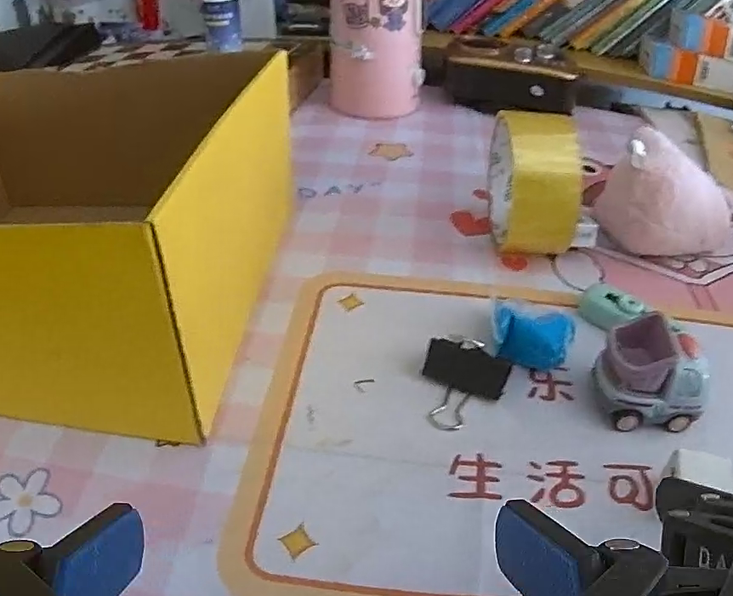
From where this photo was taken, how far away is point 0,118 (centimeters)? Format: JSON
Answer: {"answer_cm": 39}
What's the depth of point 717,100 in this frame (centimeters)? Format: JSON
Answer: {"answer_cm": 61}
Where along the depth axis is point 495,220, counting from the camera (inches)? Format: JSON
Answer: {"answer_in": 16}
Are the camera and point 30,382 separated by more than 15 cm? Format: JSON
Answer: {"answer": true}
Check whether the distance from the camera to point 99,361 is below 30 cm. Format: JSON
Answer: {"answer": true}
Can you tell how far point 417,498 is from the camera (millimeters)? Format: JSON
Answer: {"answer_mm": 253}
